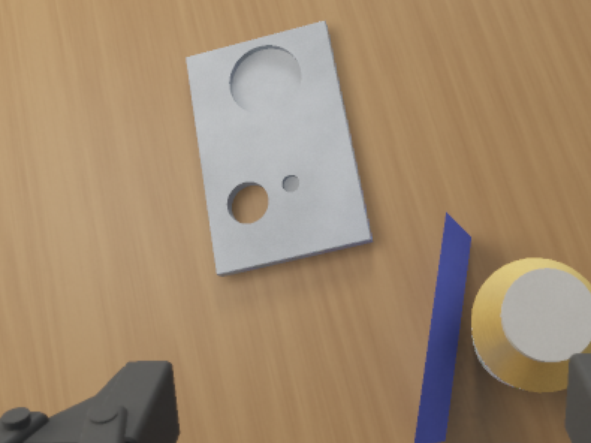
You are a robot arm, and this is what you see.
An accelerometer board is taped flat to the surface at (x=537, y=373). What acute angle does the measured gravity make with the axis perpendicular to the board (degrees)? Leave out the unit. 67
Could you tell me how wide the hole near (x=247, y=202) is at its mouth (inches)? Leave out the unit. 1
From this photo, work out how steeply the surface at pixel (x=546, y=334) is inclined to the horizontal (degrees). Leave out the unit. 0
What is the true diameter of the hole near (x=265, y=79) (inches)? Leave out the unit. 2
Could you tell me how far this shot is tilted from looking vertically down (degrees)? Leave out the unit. 18
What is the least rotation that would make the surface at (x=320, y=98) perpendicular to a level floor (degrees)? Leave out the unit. 90
